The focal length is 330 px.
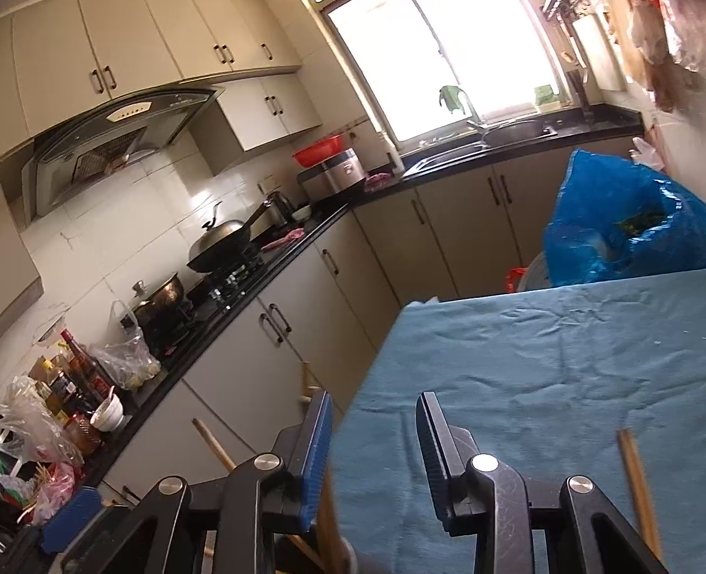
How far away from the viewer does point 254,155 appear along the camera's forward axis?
1.721m

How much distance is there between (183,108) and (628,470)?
1574 millimetres

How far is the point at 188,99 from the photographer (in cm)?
101.3

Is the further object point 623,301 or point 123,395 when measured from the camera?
point 123,395

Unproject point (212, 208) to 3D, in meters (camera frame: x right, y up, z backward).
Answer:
(-0.743, 0.428, -1.583)

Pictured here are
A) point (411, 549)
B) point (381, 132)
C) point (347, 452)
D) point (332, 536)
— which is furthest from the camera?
point (381, 132)

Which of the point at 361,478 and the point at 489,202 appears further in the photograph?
the point at 489,202

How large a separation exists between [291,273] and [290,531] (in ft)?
3.898

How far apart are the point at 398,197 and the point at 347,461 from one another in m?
1.298

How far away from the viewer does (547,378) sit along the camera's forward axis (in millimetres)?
321

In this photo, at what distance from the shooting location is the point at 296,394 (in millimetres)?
1140

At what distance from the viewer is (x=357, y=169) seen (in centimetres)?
158.5

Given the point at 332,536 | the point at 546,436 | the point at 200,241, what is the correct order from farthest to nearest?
the point at 200,241, the point at 546,436, the point at 332,536

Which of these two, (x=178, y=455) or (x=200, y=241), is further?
(x=200, y=241)

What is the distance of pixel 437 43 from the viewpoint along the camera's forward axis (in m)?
1.448

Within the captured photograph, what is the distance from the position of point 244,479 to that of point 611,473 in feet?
1.012

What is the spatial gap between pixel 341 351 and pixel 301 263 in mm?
417

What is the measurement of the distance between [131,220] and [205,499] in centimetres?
153.8

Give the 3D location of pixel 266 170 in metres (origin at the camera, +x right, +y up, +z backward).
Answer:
(-0.547, 0.734, -1.912)

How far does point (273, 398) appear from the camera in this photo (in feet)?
3.458

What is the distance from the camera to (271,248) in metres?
1.422

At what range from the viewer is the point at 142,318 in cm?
87.9

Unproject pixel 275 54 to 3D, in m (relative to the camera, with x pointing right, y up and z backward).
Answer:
(-0.482, 1.404, -1.550)
